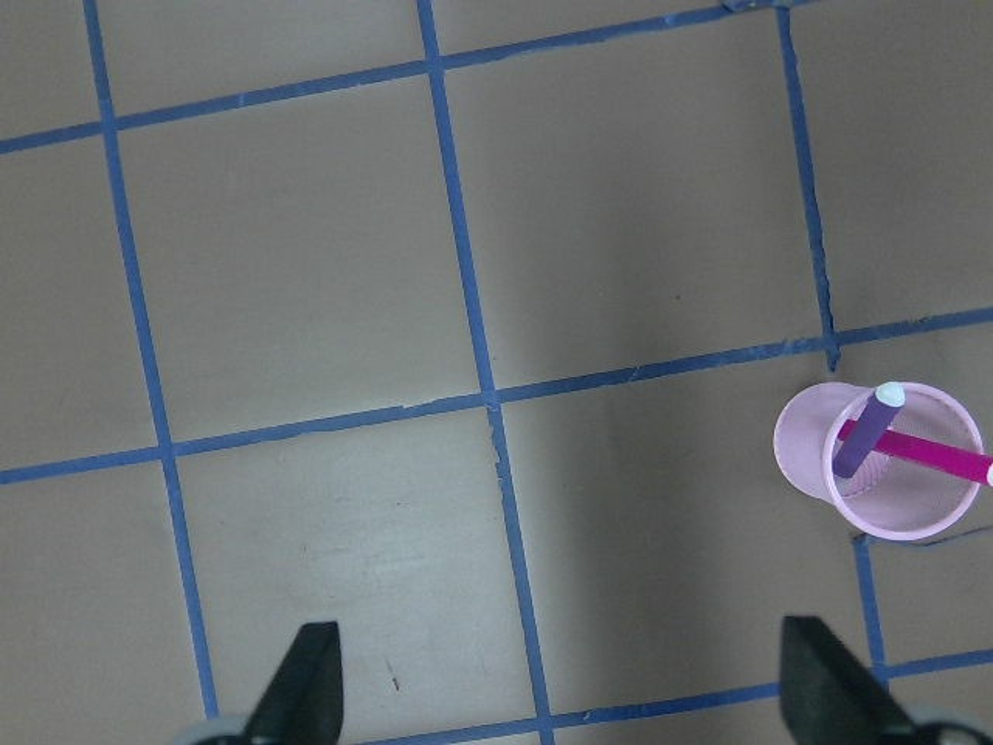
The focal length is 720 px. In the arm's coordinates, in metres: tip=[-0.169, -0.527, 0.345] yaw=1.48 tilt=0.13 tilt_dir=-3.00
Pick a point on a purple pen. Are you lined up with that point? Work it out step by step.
Purple pen: pixel (888, 399)
Where the gripper would land: (537, 460)
Gap right in the image ≈ 0.192 m
Gap up in the image ≈ 0.043 m
Image right, in the arm's axes = (cos(yaw), sin(yaw)) = (cos(1.48), sin(1.48)) = (0.091, 0.996)
Image up, in the arm's axes = (-sin(yaw), cos(yaw)) = (-0.996, 0.091)
Move = gap right × image right + gap up × image up = 0.192 × (0.091, 0.996) + 0.043 × (-0.996, 0.091) = (-0.025, 0.195) m
Target = tip + move = (-0.169, -0.527) + (-0.025, 0.195) = (-0.194, -0.332) m
Length of the move = √((-0.025)² + 0.195²) = 0.197 m
Lined up (within 0.02 m)? 0.197 ≥ 0.02, so no
